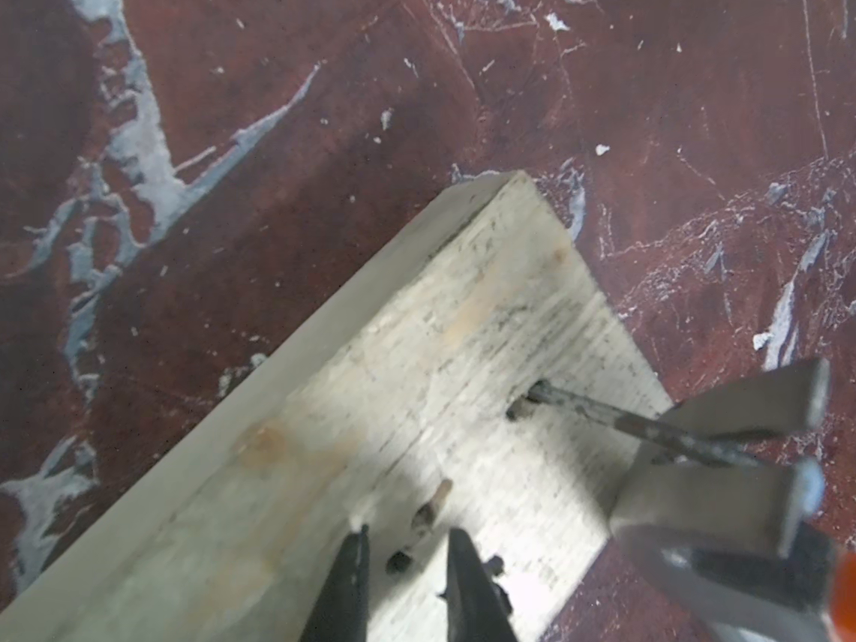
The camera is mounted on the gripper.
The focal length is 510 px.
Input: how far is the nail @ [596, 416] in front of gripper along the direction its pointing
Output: Approx. 1.9 cm
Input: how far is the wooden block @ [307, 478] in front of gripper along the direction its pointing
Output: Approx. 0.6 cm
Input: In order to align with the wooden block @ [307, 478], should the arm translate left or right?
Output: Left
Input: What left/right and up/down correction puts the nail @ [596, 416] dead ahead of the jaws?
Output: Right 4.0 cm; up 1.4 cm
